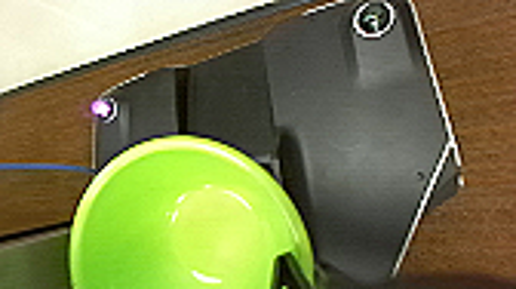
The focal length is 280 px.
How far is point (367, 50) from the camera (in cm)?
40.3
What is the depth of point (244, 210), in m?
0.17
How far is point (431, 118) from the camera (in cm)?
35.8
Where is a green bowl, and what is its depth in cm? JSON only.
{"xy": [188, 219], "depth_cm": 17.6}
